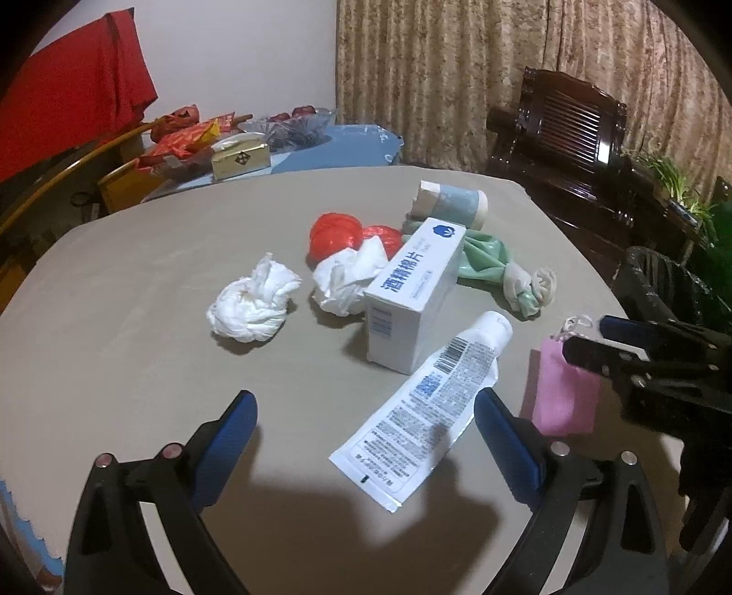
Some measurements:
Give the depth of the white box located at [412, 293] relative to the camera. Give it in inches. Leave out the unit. 5.6
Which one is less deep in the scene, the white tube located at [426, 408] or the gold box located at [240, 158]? white tube
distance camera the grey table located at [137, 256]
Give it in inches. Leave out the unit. 11.2
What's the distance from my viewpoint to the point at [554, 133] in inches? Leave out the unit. 44.2
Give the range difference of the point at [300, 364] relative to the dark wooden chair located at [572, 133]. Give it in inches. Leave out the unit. -34.5
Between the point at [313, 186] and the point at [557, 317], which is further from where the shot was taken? point at [313, 186]
